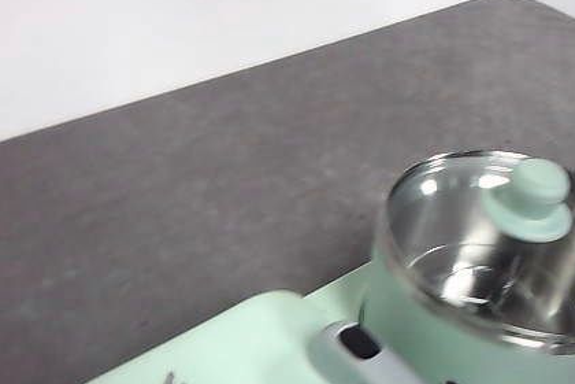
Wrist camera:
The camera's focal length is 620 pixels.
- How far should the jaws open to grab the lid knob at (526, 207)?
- 4.4 centimetres
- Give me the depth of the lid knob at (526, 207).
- 33.6 centimetres
